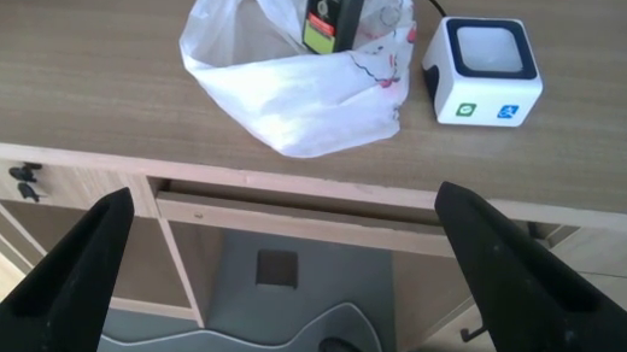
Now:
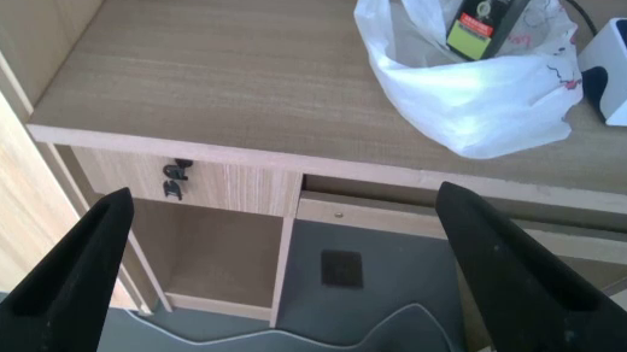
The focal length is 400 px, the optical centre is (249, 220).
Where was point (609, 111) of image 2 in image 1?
[439, 109]
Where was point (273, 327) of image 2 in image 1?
[202, 327]
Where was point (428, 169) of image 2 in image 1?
[248, 169]
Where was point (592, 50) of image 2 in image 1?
[432, 47]
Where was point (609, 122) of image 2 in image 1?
[440, 120]
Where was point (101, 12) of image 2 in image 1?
out of view
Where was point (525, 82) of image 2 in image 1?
[328, 81]
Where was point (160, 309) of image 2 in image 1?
hidden
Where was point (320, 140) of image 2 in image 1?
[149, 141]
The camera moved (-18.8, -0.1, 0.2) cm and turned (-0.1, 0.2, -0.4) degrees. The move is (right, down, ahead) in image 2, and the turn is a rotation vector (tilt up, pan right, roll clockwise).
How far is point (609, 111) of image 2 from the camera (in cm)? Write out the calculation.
Match in image 1: (439, 109)
Lens distortion: small
Without the rotation = (439, 109) rotated by (0.1, -0.2, 0.4) degrees = (438, 110)
Disparity in x = 438 - 609 = -171 px
Pixels from centre = 438 - 249 = 189 px
Depth = (focal length * move right - pixels from centre * move ahead) / disparity = (400 * (-18.8) - 189 * 0.2) / (-171) = (-7520 - 37.8) / (-171) = -7557.8 / (-171) = 44.2 cm
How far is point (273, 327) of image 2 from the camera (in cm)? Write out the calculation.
Match in image 1: (202, 327)
Lens distortion: small
Without the rotation = (202, 327) rotated by (0.1, -0.2, 0.4) degrees = (200, 326)
Disparity in x = 200 - 273 = -73 px
Pixels from centre = 200 - 249 = -49 px
Depth = (focal length * move right - pixels from centre * move ahead) / disparity = (400 * (-18.8) - (-49) * 0.2) / (-73) = (-7520 - (-9.8)) / (-73) = -7510.2 / (-73) = 102.9 cm
